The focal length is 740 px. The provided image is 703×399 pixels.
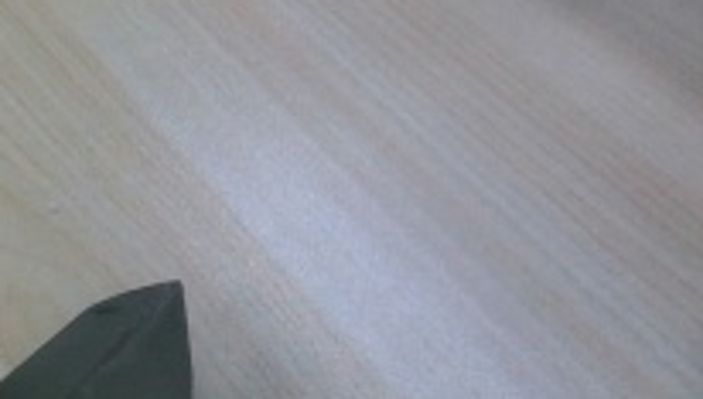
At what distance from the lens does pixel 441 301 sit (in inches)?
4.35

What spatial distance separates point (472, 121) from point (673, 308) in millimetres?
46

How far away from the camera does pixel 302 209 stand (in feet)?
0.401

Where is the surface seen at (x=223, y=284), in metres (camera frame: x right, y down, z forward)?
(-0.019, 0.013, 0.116)

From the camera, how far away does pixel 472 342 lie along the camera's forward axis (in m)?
0.106

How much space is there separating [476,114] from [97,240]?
66 millimetres

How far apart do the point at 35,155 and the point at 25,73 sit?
0.065 feet

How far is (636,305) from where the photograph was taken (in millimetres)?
107

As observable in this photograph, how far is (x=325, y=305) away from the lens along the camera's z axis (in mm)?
112

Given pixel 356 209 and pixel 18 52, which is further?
pixel 18 52

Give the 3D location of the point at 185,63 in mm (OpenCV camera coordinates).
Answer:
(-30, -25, 143)

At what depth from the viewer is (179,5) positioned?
0.498 feet

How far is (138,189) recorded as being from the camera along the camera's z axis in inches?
5.01

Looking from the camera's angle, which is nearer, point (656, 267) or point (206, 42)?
point (656, 267)

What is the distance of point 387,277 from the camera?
4.47 inches

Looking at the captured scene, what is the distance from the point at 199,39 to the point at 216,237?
44 mm

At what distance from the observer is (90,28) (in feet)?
0.492

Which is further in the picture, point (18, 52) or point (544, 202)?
point (18, 52)

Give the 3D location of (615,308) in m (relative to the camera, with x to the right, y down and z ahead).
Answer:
(0.040, 0.016, 0.107)
